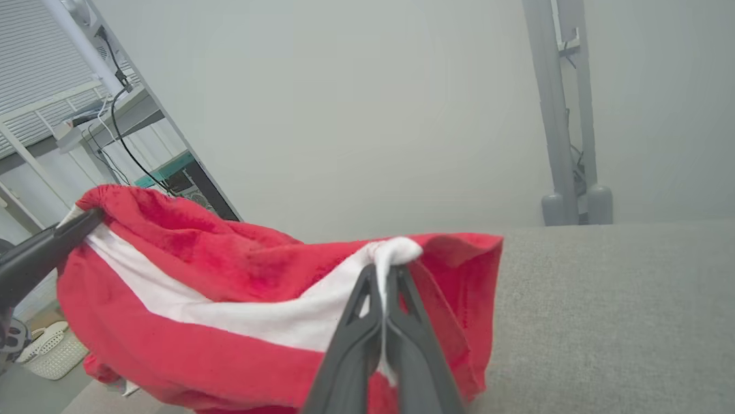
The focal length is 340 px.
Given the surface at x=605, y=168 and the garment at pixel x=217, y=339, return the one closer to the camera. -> The garment at pixel x=217, y=339.
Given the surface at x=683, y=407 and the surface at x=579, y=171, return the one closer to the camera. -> The surface at x=683, y=407.
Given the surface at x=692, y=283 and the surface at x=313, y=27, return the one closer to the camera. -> The surface at x=692, y=283.
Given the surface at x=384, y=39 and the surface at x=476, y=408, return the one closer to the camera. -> The surface at x=476, y=408.
